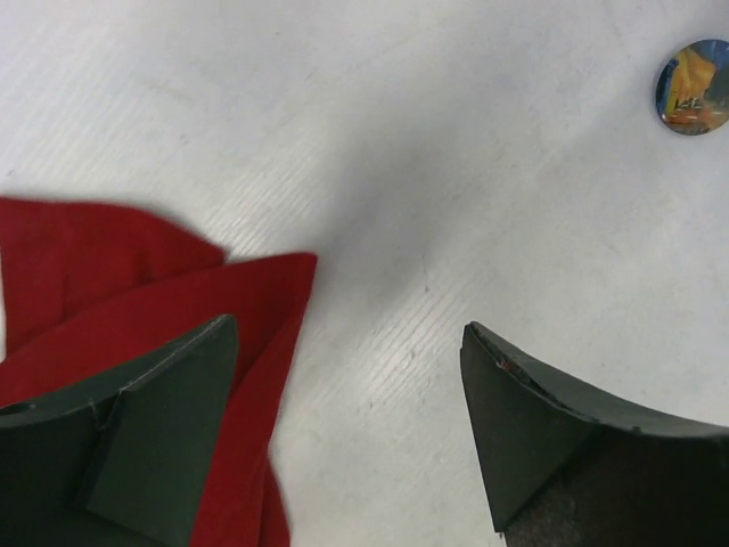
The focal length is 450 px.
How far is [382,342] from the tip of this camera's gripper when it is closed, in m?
0.093

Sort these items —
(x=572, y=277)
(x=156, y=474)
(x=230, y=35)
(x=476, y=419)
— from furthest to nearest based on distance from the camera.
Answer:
(x=572, y=277), (x=230, y=35), (x=476, y=419), (x=156, y=474)

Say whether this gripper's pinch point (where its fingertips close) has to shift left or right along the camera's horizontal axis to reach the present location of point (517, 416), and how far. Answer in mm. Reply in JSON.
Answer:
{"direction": "right", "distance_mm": 37}

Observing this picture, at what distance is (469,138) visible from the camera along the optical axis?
0.222 metres

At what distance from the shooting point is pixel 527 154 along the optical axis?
0.738 feet

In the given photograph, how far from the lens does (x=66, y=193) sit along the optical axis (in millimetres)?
217

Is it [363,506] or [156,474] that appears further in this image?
[363,506]

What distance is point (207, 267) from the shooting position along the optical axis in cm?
22.4

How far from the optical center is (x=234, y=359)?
0.146 metres

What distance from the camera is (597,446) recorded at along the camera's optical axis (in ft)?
0.198

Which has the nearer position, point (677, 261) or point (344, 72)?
point (344, 72)

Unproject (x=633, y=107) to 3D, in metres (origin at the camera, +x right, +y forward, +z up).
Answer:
(0.137, 0.223, 0.086)

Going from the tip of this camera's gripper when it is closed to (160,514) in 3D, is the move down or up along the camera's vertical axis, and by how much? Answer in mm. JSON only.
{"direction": "down", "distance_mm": 33}

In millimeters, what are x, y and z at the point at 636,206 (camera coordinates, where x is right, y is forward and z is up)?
(144, 233, 38)

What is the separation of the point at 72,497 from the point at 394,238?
0.596 ft

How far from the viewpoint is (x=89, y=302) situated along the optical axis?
8.78 inches

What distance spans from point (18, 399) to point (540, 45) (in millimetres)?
308

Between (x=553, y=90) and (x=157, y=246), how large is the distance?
210 mm

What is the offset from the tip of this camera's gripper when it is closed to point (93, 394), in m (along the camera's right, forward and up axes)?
(-0.044, -0.068, -0.004)

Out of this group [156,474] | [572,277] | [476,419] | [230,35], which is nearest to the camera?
[156,474]

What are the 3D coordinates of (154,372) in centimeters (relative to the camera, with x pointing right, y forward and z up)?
(-4.4, 9.5, -2.0)

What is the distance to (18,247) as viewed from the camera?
21.7 cm

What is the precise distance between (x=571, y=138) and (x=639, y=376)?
0.456 ft

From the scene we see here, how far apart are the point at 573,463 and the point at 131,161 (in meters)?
0.224

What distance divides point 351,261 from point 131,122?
0.125 m

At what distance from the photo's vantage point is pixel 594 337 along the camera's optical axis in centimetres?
24.5

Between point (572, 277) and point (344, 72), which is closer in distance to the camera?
point (344, 72)
